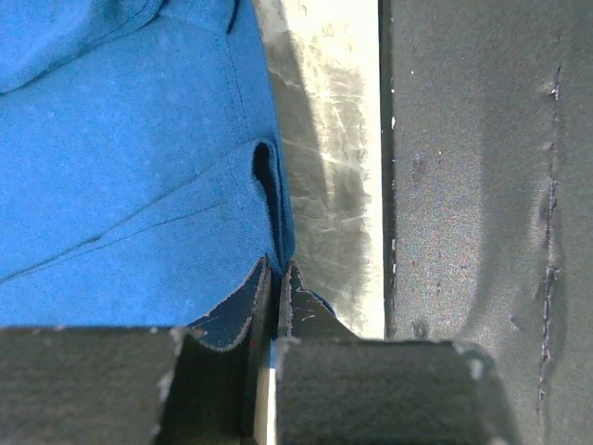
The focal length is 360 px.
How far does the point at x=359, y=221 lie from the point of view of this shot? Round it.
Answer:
16 centimeters.
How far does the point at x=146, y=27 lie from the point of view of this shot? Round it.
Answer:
17 centimeters.
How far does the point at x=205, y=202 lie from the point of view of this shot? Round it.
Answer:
17 centimeters.
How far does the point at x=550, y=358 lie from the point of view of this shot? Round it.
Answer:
15 centimeters.
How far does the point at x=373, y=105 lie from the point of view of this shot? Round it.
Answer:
16 centimeters.
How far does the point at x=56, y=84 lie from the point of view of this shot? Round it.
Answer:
18 centimeters.
